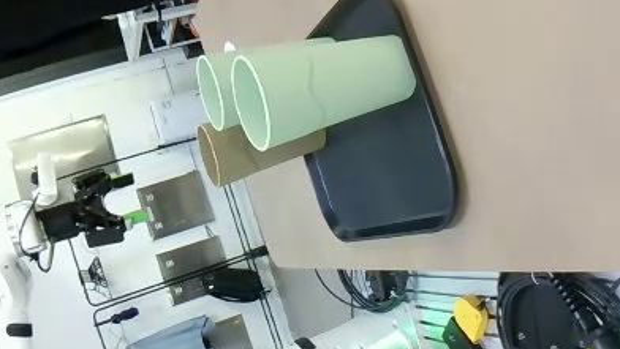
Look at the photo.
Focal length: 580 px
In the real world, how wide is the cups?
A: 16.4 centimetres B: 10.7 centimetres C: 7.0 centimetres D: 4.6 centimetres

C

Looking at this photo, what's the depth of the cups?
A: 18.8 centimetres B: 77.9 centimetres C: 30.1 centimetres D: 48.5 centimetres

D

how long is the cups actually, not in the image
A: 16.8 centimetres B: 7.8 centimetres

A

